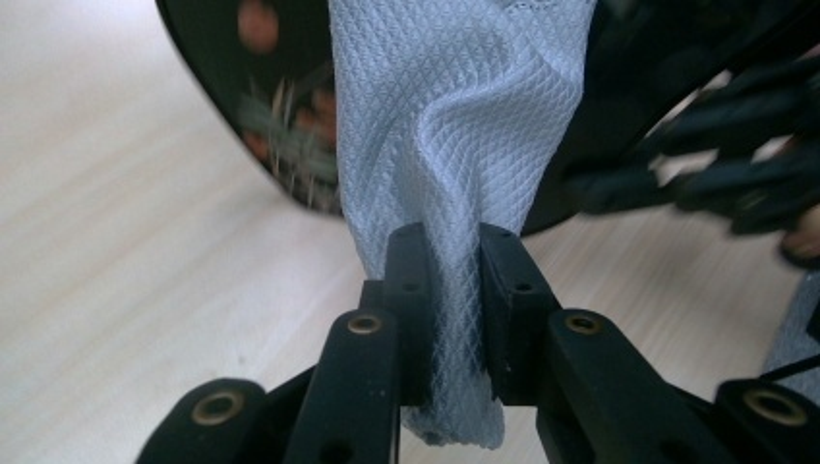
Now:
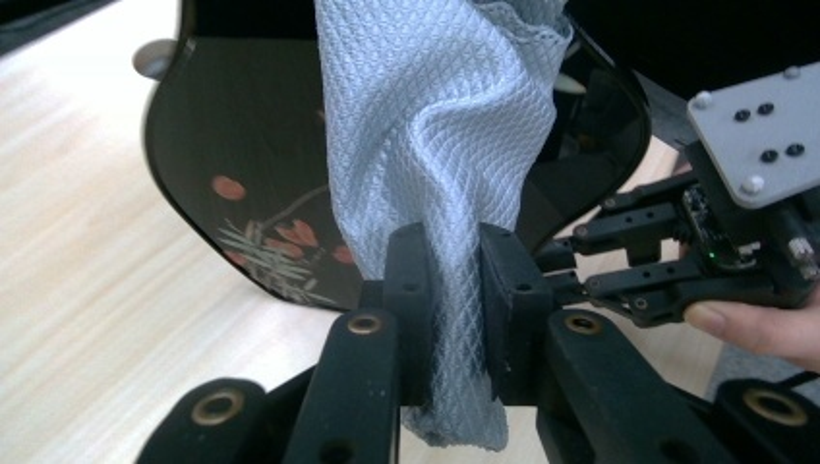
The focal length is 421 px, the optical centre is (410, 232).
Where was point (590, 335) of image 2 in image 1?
on the gripper
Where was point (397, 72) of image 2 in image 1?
moved
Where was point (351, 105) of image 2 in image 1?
moved
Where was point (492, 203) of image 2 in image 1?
moved
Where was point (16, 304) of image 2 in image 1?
out of view
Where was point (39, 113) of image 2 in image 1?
out of view
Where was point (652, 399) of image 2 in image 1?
on the gripper
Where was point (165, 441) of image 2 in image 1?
on the gripper
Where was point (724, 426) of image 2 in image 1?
on the gripper
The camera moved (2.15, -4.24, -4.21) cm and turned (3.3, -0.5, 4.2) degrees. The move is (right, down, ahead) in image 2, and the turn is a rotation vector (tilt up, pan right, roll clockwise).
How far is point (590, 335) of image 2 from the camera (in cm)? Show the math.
Same point in image 1: it moves with the camera, so can't triangulate
Depth by eye ~ 6.6 cm
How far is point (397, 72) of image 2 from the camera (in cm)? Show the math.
Same point in image 1: it moved, so can't triangulate
Depth by eye ~ 9.6 cm
